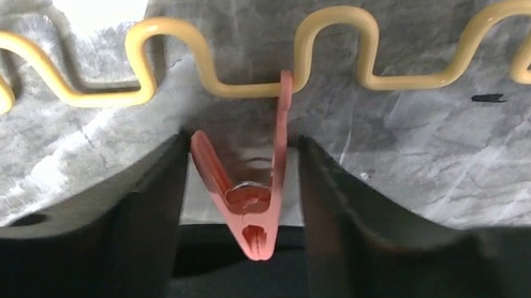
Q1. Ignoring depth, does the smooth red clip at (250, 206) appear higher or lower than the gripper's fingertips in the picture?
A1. lower

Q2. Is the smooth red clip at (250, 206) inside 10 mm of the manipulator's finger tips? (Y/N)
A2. N

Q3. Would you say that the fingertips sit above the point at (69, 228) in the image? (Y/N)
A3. Y

